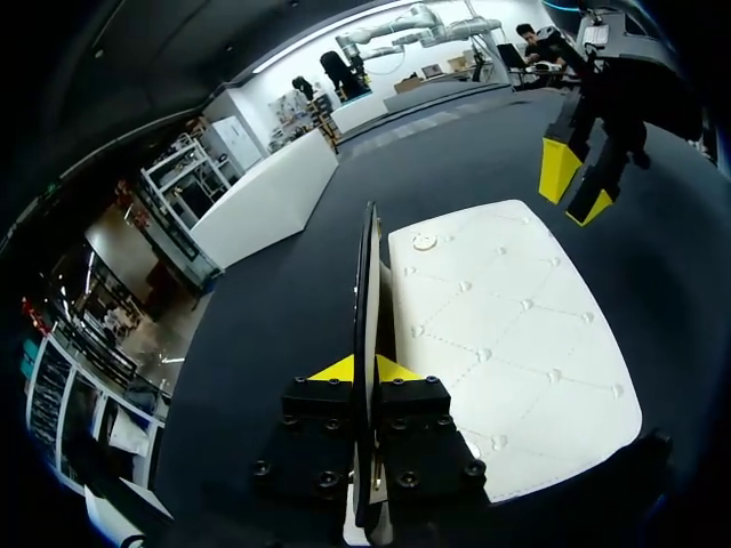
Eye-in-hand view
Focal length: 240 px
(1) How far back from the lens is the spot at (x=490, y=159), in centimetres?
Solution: 35.5 cm
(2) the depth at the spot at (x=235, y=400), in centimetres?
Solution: 24.5 cm
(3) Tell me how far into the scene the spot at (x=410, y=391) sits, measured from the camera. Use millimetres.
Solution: 80 mm
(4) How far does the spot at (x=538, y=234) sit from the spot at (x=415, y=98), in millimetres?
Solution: 1740 mm
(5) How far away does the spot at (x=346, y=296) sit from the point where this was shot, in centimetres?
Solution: 28.6 cm
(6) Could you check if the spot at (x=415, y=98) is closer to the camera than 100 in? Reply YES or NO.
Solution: YES
